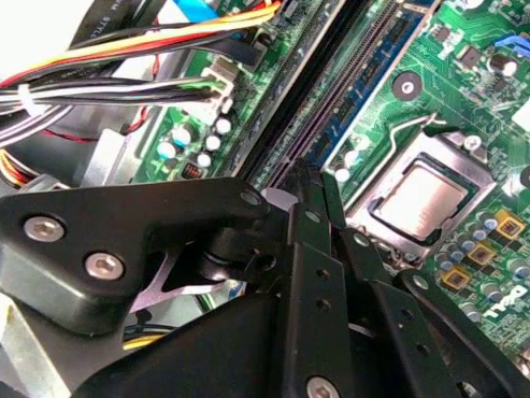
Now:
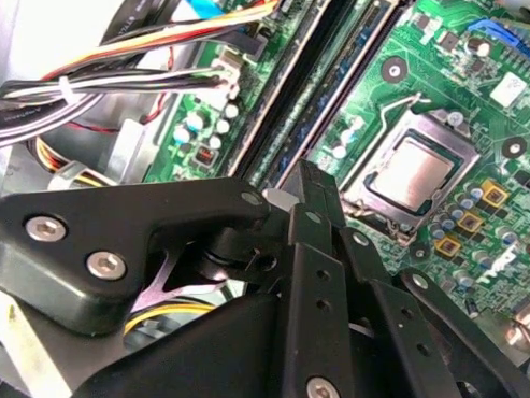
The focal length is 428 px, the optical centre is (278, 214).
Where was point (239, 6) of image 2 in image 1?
[235, 9]
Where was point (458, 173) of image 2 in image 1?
[471, 202]
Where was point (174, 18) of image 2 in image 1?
[159, 20]
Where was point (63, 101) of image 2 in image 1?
[25, 112]
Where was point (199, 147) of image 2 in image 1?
[186, 164]
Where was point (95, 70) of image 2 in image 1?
[62, 78]
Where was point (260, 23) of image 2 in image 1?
[259, 28]
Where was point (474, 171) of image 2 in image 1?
[489, 199]
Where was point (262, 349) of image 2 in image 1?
on the gripper
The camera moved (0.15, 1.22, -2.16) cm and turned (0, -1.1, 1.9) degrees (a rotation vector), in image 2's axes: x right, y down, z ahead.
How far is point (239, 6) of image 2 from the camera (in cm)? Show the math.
Same point in image 1: (235, 9)
Lens distortion: small
Corrected for the turn = (235, 9) rotated by (0, 1.1, -1.9) degrees = (237, 11)
Parallax in y = 11 − 6 = 5 px, too small to triangulate
Estimated depth ≈ 18.3 cm
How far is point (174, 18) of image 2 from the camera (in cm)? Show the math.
Same point in image 1: (159, 20)
Lens distortion: small
Corrected for the turn = (159, 20) rotated by (0, 1.1, -1.9) degrees = (161, 25)
Parallax in x = 161 − 174 = -13 px
Pixels from centre = 161 − 278 = -117 px
Depth = (focal length × move right − pixels from centre × move ahead) ÷ parallax = (428 × 0.15 − (-117) × (-2.16)) ÷ (-13) = (64.2 − 252.72) ÷ (-13) = -188.52 ÷ (-13) = 14.5 cm
